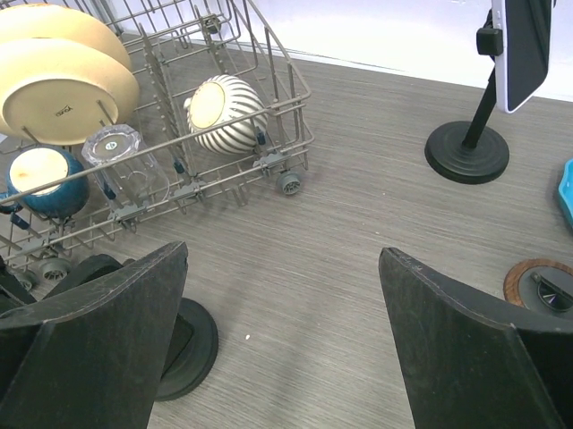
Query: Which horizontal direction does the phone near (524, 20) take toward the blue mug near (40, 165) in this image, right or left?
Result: Left.
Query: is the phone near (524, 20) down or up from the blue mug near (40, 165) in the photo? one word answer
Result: Up.
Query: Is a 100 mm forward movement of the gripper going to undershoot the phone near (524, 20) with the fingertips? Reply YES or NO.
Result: YES.
